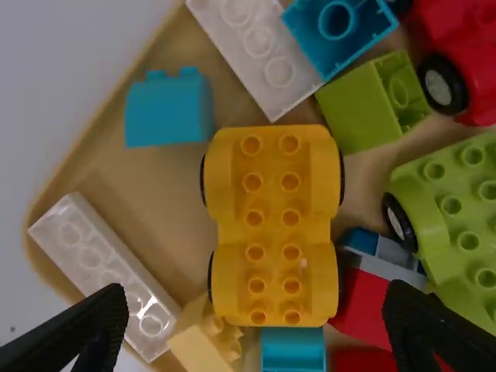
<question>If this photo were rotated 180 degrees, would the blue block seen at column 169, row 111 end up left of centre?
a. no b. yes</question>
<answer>a</answer>
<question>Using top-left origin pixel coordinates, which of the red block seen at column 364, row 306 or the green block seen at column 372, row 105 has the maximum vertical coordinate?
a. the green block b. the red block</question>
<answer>b</answer>
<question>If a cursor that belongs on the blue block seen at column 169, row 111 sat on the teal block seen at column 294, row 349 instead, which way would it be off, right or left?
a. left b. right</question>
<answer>b</answer>
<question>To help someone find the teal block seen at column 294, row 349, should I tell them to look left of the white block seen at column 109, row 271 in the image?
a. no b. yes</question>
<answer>a</answer>
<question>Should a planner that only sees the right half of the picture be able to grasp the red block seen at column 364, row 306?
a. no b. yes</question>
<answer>b</answer>
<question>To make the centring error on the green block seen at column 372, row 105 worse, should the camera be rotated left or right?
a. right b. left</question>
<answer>b</answer>
